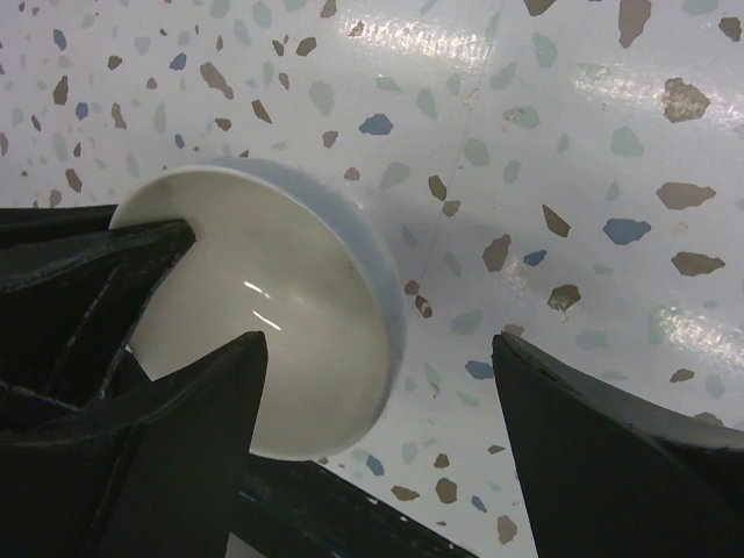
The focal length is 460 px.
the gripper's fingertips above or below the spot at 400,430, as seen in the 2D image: above
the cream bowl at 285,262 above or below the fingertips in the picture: above
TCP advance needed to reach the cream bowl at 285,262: 2.3in
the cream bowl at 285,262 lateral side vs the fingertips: left
